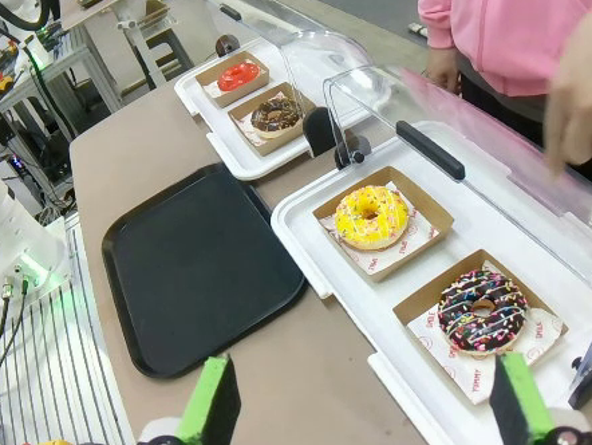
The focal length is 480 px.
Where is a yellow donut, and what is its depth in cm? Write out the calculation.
Location: (370, 219)
Endpoints: (335, 218), (407, 218)
Span in the image = 407 - 335 = 72 px
True span ≈ 9.2 cm
Depth = focal length * true span / span in the image = 480 * 9.2 / 72 = 61.3 cm
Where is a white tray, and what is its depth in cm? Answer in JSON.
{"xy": [460, 428], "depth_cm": 43.2}
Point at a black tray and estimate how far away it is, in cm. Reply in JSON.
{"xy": [201, 272], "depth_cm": 65.7}
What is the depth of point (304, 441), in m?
0.467
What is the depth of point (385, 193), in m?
0.626
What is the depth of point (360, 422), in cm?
46.9
